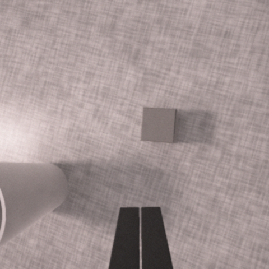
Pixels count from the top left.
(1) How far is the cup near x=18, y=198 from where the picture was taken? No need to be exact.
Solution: Somewhere near 8 inches.
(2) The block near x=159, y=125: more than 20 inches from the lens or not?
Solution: No.
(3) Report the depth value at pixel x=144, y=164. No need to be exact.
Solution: Somewhere near 11 inches.
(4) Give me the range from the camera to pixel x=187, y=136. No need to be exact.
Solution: That's 10 inches.
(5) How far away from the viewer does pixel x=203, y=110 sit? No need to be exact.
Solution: Approximately 10 inches.
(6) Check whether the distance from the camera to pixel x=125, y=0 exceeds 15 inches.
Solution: No.
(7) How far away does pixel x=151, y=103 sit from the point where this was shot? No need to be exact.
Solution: The camera is 11 inches from pixel x=151, y=103.
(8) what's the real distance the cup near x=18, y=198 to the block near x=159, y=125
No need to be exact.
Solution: Approximately 5 inches.
